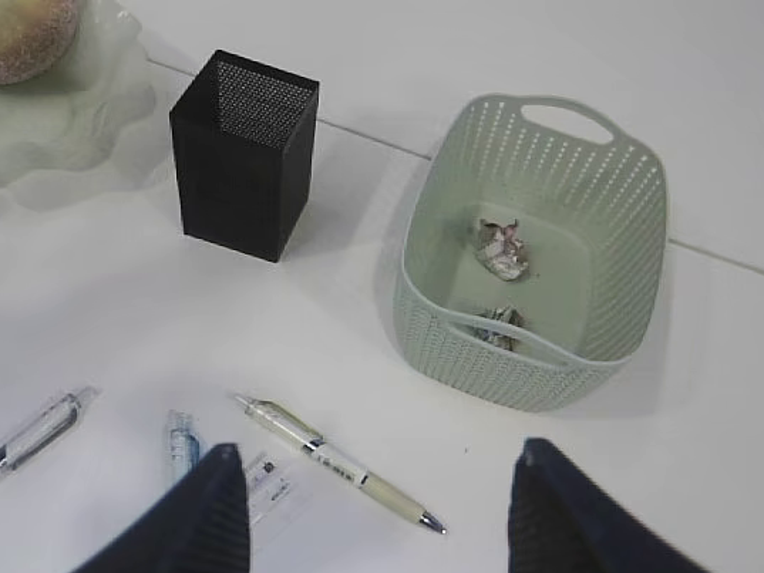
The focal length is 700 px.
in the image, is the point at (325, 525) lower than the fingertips Yes
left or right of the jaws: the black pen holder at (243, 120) Left
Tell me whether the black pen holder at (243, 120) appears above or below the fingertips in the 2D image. Above
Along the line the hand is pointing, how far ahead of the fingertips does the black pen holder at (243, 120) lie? 0.410 metres
